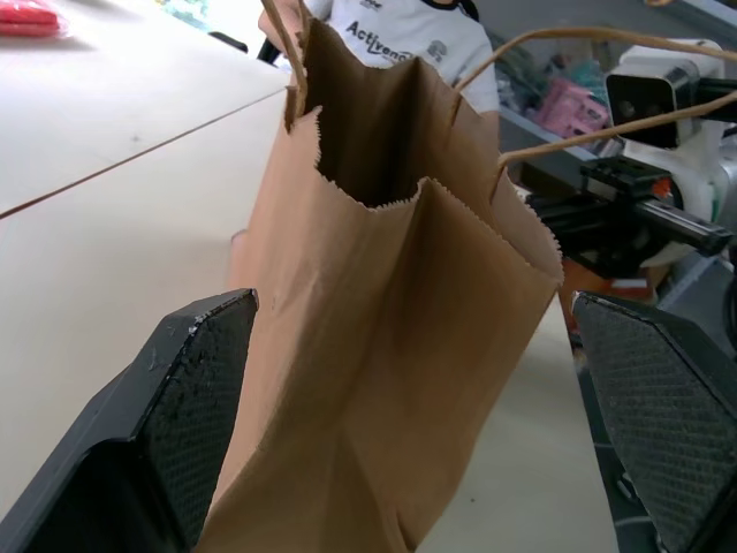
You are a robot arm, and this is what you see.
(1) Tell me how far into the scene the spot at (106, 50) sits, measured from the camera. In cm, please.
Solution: Roughly 46.9 centimeters from the viewpoint.
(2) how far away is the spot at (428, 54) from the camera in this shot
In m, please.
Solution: Looks like 1.039 meters.
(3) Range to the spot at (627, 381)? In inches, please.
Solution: I'd estimate 3.2 inches.
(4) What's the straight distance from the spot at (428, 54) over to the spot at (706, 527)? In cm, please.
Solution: roughly 112.5 centimeters
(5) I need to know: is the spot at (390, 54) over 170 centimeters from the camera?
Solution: no
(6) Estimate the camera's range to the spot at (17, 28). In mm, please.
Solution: Roughly 404 millimeters.
